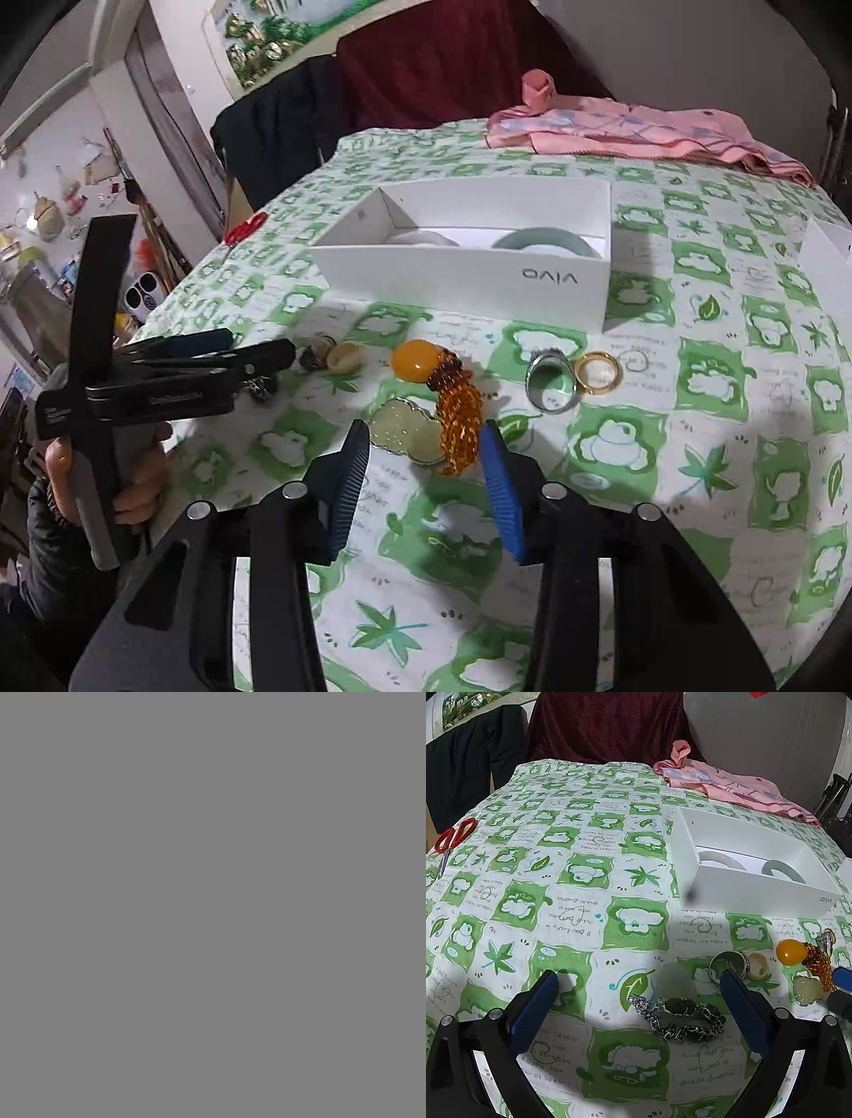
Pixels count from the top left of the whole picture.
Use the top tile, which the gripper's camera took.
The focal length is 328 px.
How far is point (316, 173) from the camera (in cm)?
56.7
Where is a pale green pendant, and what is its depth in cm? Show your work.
Pixel: (399, 432)
Edge pixels: (399, 455), (419, 407)
Apparent size = sqrt((419 - 399)^2 + (455 - 407)^2) = 52 px
Real size ≈ 2.4 cm
Distance from the camera = focal length * real size / apparent size = 328 * 2.4 / 52 = 15.1 cm
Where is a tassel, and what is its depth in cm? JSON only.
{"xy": [457, 420], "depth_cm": 12.8}
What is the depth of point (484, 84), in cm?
44.0
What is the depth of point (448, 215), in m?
0.247
